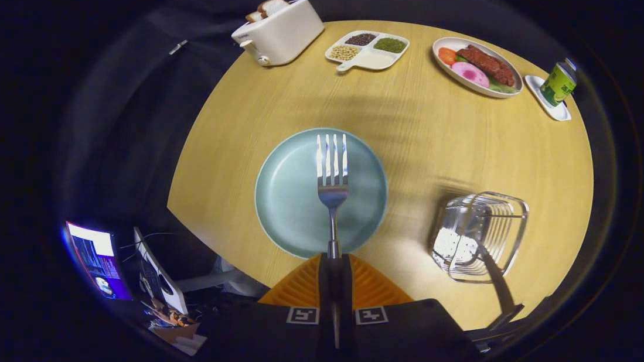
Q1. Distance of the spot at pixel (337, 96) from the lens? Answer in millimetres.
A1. ~313 millimetres

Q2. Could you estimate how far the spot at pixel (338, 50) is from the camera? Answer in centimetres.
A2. ~32.5 centimetres

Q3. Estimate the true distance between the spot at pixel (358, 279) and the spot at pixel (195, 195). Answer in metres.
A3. ~0.474 metres

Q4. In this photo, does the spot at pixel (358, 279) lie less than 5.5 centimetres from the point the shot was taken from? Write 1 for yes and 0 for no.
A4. 0

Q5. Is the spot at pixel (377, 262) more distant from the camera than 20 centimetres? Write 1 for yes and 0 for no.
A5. 1

